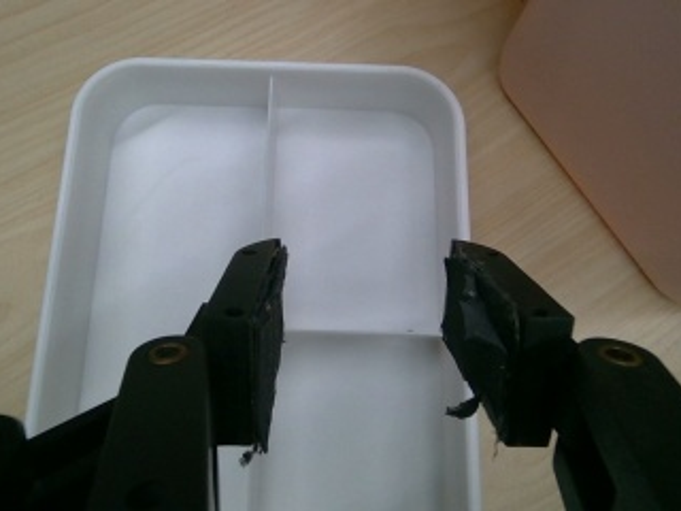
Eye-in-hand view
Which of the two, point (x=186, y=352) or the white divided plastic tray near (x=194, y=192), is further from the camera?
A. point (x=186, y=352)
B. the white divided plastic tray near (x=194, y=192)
B
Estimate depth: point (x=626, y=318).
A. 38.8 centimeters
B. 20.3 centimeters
B
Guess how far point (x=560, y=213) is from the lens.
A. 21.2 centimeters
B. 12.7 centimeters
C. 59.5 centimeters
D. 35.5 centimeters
A
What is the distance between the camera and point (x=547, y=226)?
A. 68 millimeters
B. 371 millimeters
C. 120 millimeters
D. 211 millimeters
D
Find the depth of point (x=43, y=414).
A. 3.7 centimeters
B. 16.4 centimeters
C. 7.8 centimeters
B
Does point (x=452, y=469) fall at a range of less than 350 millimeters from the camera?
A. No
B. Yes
B
